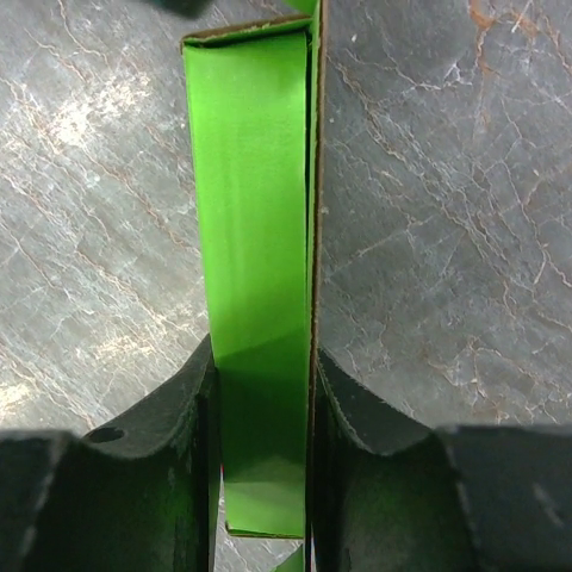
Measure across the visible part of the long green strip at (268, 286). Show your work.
Actual size ≈ 2.2 cm
Edge pixels: (206, 292), (309, 283)
Apparent size = √((309 − 206)² + (292 − 283)²) = 103 px
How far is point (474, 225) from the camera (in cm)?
18.5
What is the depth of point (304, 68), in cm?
8.1
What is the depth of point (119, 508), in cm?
4.9
